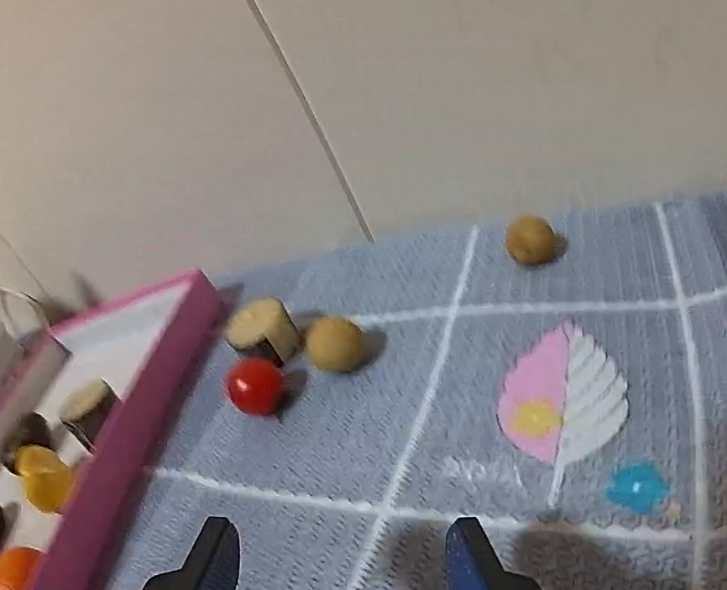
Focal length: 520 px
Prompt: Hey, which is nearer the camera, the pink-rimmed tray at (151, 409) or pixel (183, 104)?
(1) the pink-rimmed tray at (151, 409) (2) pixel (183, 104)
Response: (1) the pink-rimmed tray at (151, 409)

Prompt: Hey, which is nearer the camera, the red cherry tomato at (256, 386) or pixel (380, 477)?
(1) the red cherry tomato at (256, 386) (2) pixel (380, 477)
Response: (2) pixel (380, 477)

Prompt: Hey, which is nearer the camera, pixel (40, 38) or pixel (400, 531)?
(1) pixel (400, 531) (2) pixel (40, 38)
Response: (1) pixel (400, 531)

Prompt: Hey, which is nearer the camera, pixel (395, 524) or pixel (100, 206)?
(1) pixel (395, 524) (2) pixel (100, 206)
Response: (1) pixel (395, 524)

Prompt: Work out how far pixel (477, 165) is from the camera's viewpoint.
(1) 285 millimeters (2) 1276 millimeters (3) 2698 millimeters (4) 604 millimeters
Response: (1) 285 millimeters

